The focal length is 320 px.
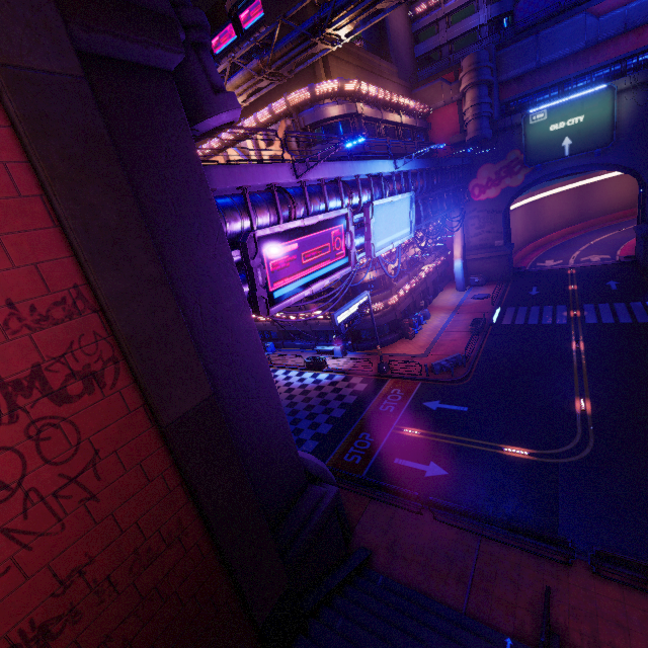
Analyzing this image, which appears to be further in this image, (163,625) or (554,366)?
(554,366)

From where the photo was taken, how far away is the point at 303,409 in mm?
25656

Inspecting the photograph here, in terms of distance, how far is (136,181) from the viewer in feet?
23.7

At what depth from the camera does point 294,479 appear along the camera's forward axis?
11.2m

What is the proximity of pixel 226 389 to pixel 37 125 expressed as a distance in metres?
6.57

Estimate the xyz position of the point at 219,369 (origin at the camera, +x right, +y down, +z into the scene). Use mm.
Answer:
(-2871, 1234, 8875)

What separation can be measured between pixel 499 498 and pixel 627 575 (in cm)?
443

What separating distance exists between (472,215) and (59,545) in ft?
154

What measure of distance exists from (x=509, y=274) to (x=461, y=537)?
1466 inches

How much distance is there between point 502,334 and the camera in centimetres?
2912

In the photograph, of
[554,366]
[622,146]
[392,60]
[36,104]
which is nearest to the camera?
[36,104]

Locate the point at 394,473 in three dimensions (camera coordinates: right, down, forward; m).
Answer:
(3.79, 8.04, 17.45)

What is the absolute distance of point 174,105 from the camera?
7977mm

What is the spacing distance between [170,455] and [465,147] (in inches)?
1795

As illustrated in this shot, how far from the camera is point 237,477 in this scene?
787cm

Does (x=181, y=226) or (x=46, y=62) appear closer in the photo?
(x=46, y=62)

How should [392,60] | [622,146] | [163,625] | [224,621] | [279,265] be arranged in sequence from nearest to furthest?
[163,625]
[224,621]
[279,265]
[622,146]
[392,60]

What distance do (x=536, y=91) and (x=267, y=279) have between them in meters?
43.6

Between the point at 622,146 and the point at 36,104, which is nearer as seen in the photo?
the point at 36,104

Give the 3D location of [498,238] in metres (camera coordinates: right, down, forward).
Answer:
(22.30, -10.93, 41.38)

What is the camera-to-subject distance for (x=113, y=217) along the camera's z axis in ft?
19.0

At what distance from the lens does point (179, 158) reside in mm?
8062

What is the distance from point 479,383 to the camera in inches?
911
